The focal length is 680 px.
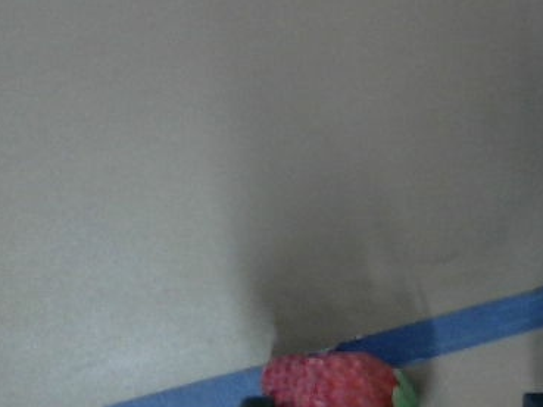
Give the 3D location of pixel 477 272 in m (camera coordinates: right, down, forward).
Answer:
(0.049, 0.017, 0.159)

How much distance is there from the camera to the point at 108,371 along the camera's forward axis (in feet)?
0.561

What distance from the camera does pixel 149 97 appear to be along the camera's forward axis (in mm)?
159

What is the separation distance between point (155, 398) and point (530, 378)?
0.091 meters

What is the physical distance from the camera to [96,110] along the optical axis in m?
0.161

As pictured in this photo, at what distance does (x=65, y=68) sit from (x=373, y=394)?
9.9 centimetres

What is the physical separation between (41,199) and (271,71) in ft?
0.201

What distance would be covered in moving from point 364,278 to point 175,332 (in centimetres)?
4.7

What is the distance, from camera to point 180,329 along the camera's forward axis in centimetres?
16.8

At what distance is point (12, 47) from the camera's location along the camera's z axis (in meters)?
0.160

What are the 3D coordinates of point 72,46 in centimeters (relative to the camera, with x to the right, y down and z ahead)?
(-4.5, -3.6, 15.9)

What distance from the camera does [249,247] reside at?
0.534 ft

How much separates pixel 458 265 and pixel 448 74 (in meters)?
0.045

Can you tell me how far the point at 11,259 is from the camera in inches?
6.64

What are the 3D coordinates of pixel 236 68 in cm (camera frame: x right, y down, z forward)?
(-0.8, -3.1, 15.6)

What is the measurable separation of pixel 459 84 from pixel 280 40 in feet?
0.138

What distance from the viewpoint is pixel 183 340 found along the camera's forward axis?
16.8 centimetres

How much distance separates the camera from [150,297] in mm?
167
